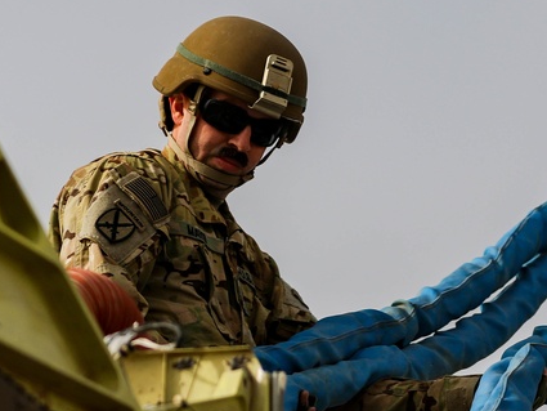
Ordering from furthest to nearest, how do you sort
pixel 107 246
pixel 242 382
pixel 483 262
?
pixel 483 262 > pixel 107 246 > pixel 242 382

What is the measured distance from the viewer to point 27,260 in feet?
15.7

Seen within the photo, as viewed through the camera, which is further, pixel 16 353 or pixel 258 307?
pixel 258 307

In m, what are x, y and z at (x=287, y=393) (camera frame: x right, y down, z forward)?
(0.05, 0.69, 7.63)

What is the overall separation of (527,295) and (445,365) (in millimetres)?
800

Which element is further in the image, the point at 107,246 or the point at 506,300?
the point at 506,300

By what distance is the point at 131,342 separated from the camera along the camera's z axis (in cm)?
571

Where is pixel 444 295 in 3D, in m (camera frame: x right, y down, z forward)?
(0.74, 0.39, 9.05)

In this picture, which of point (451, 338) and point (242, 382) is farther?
point (451, 338)

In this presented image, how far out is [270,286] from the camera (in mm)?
9014

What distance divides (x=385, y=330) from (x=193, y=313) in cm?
90

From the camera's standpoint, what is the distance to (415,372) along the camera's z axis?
8.59 m

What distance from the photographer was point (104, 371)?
16.2 ft

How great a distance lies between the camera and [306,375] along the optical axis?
8.11 metres

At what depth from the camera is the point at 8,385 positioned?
13.7 feet

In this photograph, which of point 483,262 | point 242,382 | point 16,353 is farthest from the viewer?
point 483,262

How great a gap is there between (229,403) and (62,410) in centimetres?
105

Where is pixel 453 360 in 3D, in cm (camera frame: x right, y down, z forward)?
(76, 65, 886)

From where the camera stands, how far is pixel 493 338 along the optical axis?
9.13 m

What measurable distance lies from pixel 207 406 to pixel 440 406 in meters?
2.94

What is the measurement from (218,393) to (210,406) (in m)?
0.04

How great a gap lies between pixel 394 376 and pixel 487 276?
3.26ft

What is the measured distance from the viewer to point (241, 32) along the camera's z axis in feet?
29.3
